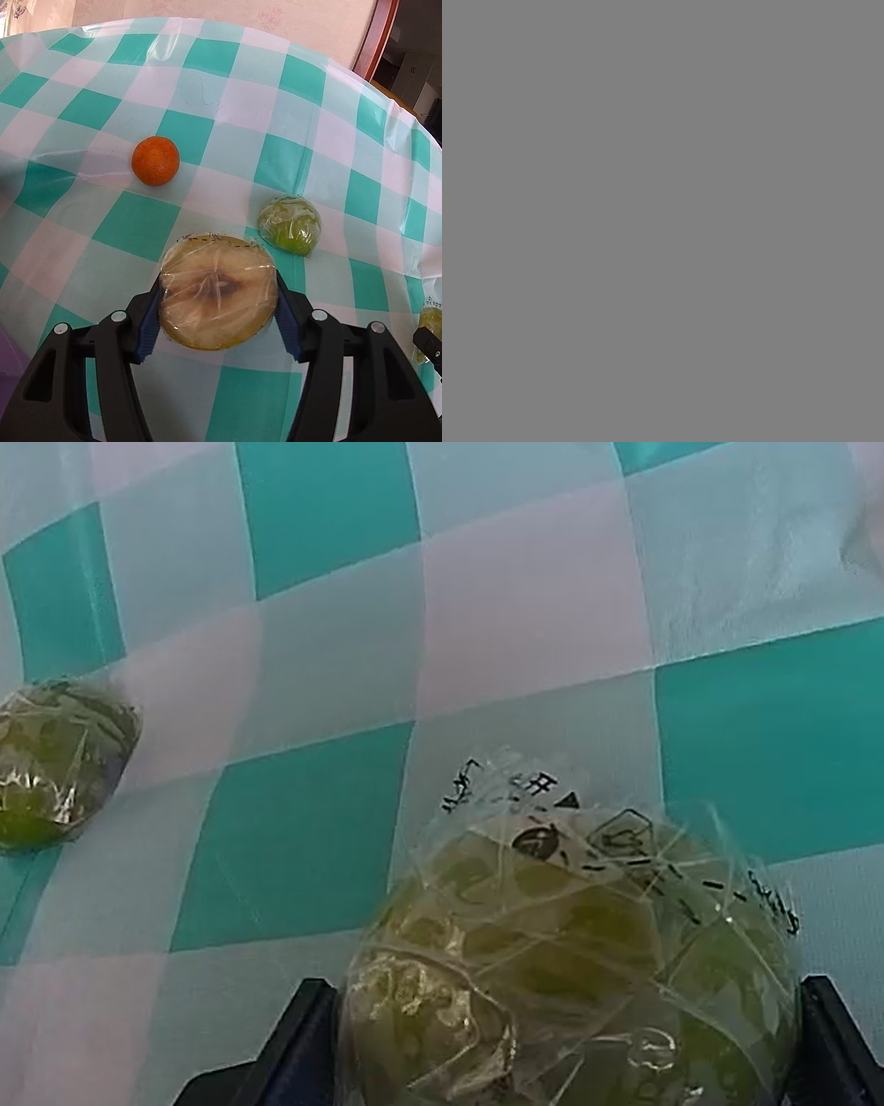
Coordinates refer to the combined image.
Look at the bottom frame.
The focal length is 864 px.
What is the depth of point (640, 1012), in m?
0.09
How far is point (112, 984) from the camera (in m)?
0.18
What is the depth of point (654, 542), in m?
0.20
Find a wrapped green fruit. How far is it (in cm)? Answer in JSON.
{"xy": [570, 1041], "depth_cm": 8.7}
